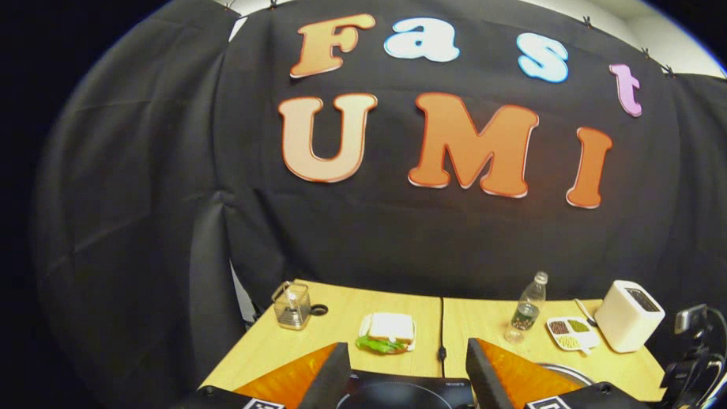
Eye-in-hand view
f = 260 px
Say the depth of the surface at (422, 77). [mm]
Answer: 665 millimetres.
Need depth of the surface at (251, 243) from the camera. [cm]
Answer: 92.5 centimetres.
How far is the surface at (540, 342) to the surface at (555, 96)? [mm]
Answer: 809 millimetres.
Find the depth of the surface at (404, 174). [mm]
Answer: 738 millimetres.
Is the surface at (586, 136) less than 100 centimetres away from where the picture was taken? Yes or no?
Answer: Yes.
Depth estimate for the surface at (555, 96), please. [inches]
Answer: 21.0 inches.
